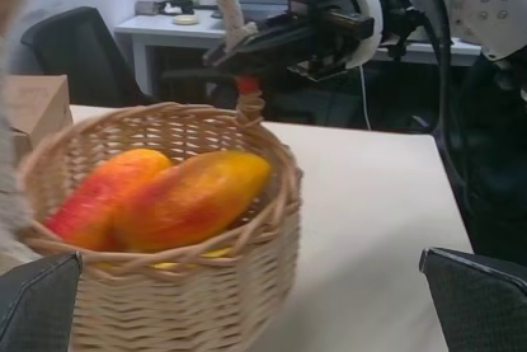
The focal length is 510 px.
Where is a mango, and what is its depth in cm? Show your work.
Pixel: (193, 200)
Opposite edges: (116, 237), (268, 165)
Size in the image = sqrt((268 - 116)^2 + (237 - 165)^2) = 168 px
True size: about 11.3 cm
Distance = focal length * true size / size in the image = 510 * 11.3 / 168 = 34.3 cm
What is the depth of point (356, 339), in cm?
37.7
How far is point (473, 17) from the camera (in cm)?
32.2
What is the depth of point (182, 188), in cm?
32.4
